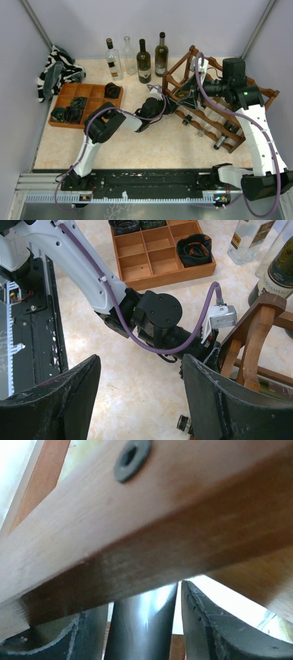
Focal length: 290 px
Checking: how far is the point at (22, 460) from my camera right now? Approx. 6.7 inches.
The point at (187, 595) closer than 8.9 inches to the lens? Yes.
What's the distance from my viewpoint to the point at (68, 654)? Approx. 2.8 inches.
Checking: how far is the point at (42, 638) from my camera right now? Approx. 2.9 inches.
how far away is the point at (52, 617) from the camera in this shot Approx. 3.3 inches.
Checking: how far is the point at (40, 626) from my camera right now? Approx. 3.4 inches.
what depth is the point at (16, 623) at Approx. 3.7 inches.
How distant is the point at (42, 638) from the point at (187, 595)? Approx. 2.7 inches.
